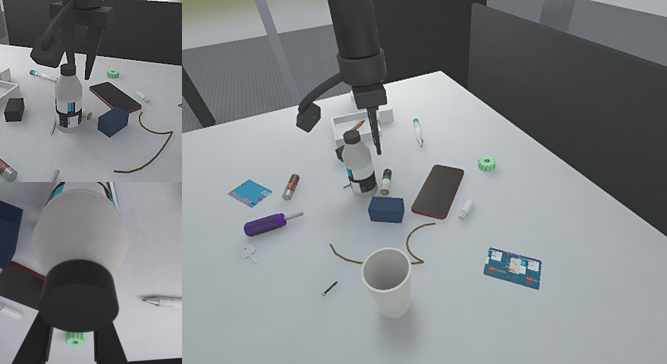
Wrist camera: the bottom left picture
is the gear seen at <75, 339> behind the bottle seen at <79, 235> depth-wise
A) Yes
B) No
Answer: A
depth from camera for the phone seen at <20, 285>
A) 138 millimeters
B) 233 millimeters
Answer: B
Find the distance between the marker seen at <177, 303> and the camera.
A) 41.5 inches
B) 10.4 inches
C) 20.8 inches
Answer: B
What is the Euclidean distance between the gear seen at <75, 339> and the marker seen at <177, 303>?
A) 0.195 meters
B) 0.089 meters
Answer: A
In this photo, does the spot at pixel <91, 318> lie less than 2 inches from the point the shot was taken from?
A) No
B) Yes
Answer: A
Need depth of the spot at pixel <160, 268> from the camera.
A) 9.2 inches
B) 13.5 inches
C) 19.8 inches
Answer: A
